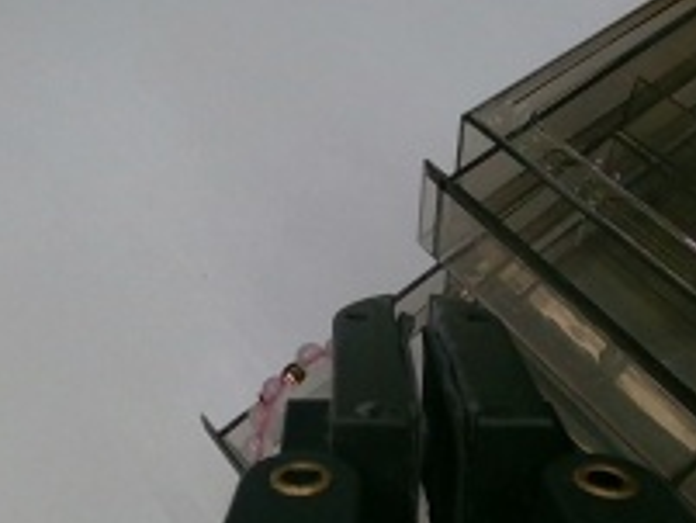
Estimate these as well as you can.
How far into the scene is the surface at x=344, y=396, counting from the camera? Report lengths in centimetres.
8.0 centimetres
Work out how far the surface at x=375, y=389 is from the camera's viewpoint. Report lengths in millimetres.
81 millimetres
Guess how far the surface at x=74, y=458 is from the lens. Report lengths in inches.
9.2 inches
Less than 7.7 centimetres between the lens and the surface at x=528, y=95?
no
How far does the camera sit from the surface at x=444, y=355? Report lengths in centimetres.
8.9 centimetres
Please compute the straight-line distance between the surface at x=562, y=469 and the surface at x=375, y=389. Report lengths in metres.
0.021 metres
